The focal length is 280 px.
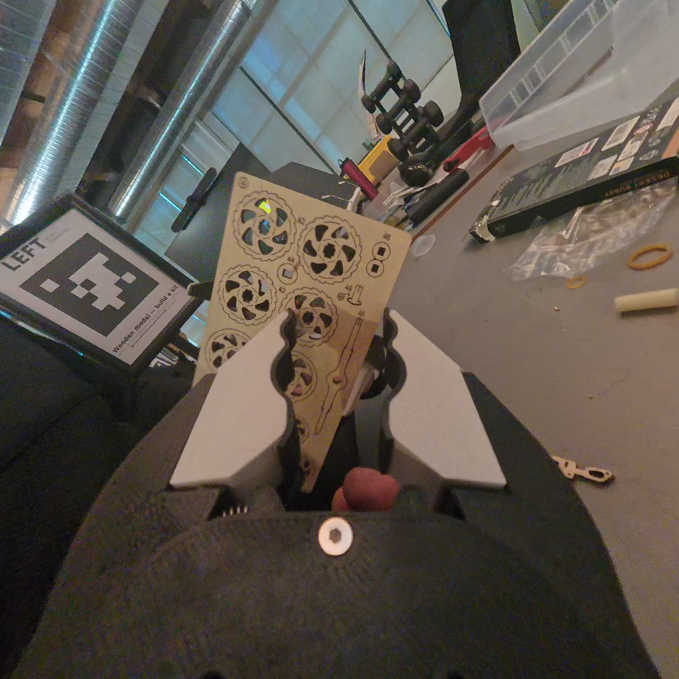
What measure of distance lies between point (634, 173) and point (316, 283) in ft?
0.89

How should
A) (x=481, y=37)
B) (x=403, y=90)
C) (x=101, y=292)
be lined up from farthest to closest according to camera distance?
(x=481, y=37), (x=403, y=90), (x=101, y=292)

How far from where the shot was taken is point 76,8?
7.901ft

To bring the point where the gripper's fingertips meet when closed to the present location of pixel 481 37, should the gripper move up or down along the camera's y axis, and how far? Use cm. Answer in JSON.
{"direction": "up", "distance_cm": 117.0}

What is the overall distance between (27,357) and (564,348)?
1.294 ft

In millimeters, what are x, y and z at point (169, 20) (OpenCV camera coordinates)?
(-1792, -3374, 3011)

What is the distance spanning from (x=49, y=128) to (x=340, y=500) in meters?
3.88

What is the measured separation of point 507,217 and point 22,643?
47.0 centimetres

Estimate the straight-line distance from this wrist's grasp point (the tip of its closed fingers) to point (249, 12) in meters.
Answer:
4.94

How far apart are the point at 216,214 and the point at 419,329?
372.3cm

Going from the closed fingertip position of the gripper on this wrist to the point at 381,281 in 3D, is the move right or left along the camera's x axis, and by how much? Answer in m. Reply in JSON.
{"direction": "right", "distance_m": 0.021}

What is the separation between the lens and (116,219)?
4.08 m

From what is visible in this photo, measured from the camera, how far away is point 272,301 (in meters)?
0.15

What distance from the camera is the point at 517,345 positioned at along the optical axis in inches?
9.00

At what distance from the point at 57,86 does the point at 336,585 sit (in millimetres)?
3886

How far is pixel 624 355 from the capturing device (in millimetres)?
168

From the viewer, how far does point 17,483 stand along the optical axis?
16.2cm

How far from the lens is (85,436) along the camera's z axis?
0.20 m

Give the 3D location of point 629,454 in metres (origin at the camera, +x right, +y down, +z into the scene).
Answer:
(0.141, 0.056, 0.139)

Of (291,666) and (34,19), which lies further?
(34,19)

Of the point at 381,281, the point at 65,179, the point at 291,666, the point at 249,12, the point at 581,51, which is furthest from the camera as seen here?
the point at 249,12

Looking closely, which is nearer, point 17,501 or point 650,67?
point 17,501

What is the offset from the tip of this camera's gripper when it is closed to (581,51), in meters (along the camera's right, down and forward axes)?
(0.366, -0.422, 0.279)

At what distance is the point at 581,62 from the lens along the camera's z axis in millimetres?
437

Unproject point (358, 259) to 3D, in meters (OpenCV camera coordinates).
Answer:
(0.009, -0.040, 0.143)

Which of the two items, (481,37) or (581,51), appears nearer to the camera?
(581,51)

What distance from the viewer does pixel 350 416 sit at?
0.35 metres
